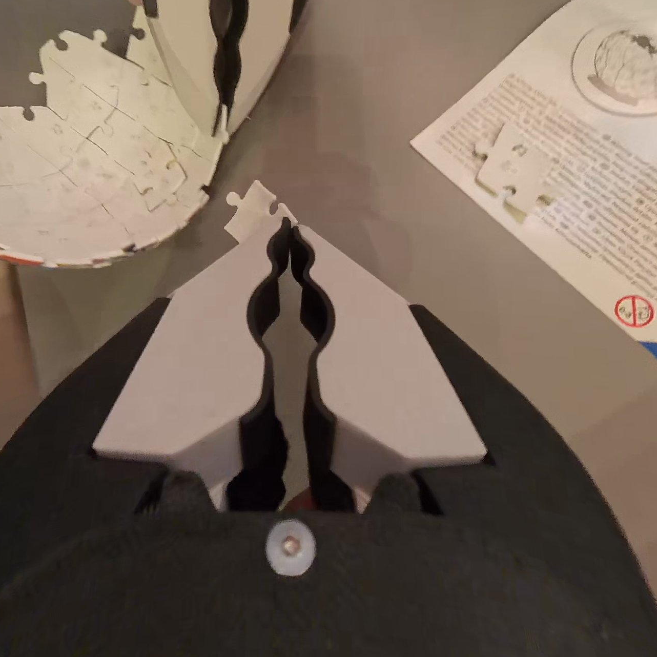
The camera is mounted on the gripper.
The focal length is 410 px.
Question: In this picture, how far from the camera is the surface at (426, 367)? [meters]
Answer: 0.083 m

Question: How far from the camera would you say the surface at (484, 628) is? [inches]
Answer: 2.0 in

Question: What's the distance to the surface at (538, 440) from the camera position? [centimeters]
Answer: 7.4 cm

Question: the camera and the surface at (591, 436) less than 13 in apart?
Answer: yes

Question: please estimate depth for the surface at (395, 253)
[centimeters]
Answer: 18.5 cm

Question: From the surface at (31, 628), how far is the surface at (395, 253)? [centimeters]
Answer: 16.6 cm

